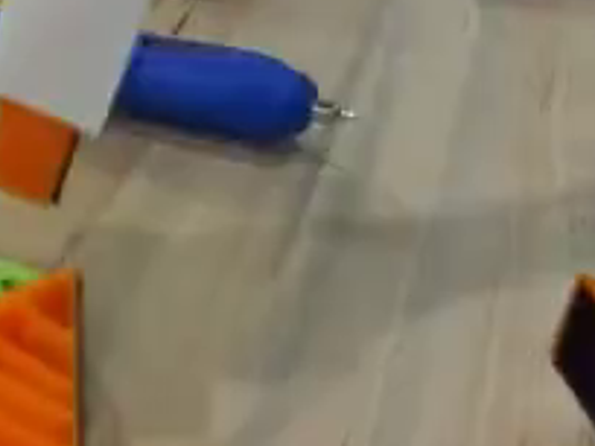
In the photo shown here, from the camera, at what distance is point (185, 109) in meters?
0.562

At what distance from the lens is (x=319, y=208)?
0.540m

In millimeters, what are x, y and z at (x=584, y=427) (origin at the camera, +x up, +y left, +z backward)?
(-80, -108, -442)

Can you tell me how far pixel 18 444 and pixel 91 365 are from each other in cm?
27.6

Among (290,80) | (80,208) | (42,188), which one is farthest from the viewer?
(290,80)

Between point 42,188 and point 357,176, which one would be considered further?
point 357,176

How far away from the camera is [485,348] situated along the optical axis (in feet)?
1.544

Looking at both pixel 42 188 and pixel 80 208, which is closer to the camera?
pixel 42 188

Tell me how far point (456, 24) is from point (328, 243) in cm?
30.0

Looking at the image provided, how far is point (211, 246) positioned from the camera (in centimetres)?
49.5

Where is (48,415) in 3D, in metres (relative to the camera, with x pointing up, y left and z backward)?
(-0.028, 0.036, -0.150)

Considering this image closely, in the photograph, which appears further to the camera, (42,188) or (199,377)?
(199,377)

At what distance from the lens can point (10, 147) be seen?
313 mm

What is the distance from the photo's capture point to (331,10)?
2.483ft

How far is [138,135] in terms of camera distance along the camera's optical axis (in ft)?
1.867

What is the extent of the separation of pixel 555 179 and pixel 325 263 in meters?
0.164

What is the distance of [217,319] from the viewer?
1.486ft

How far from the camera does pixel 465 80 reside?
0.692m

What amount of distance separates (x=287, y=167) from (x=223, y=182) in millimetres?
41

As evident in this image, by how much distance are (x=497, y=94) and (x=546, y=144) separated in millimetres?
56

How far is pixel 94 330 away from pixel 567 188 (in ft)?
0.931

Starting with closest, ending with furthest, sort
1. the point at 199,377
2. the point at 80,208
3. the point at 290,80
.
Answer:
the point at 199,377 < the point at 80,208 < the point at 290,80

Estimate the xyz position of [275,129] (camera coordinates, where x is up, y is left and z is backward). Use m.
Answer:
(0.048, 0.012, -0.560)
